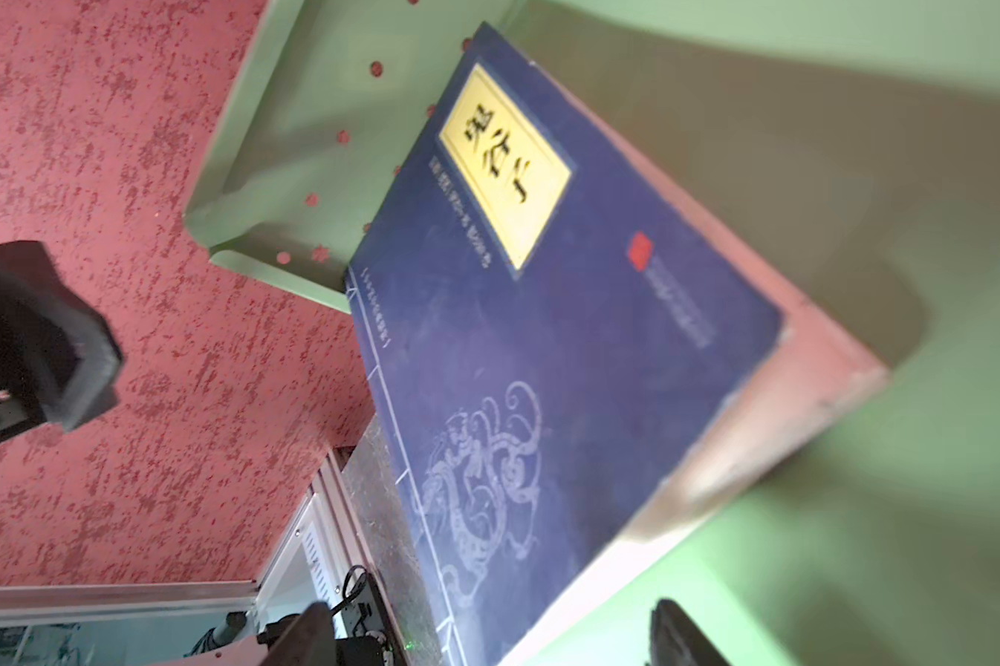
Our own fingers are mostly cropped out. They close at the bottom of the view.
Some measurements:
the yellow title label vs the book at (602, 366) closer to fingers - the book
